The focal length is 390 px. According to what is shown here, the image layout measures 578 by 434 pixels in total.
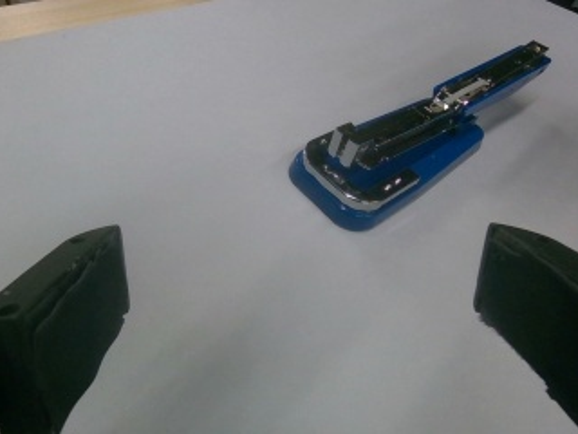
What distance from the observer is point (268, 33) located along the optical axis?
0.32 metres

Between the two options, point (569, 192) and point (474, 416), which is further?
point (569, 192)

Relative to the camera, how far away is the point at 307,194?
0.691 feet

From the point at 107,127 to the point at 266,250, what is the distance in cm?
12.1

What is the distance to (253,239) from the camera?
0.19m

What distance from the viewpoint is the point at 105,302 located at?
3.12 inches

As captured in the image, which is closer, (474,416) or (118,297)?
(118,297)

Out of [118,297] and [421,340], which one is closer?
[118,297]

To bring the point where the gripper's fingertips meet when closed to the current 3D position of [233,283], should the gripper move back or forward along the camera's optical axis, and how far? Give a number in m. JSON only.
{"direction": "forward", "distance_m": 0.058}

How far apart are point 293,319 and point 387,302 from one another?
0.146 feet

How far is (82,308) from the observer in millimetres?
71

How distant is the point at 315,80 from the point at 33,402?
27.0cm

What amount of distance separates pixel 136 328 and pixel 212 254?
46 millimetres

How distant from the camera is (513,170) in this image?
0.855 ft

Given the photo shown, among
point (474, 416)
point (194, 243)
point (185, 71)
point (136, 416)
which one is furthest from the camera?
point (185, 71)

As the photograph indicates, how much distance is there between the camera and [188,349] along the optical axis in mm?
150

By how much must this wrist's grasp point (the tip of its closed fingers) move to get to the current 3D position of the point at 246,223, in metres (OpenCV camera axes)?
(-0.023, -0.004, 0.080)

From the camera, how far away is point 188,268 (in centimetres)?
17.2

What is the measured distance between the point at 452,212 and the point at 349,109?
0.10 meters

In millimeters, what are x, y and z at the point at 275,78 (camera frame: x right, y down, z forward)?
(-10, -99, 282)

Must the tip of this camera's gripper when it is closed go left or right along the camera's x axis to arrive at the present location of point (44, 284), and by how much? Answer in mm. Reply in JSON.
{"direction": "left", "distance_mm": 44}

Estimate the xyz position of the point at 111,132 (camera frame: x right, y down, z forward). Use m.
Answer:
(-0.102, -0.048, 0.218)

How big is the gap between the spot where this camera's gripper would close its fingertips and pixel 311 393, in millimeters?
69

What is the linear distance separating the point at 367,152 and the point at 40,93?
0.20 m

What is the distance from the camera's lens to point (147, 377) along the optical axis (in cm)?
14.0

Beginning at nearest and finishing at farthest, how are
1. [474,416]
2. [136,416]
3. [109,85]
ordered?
[136,416], [474,416], [109,85]

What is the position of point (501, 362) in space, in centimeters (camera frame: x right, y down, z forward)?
(8.9, 6.2, 17.2)
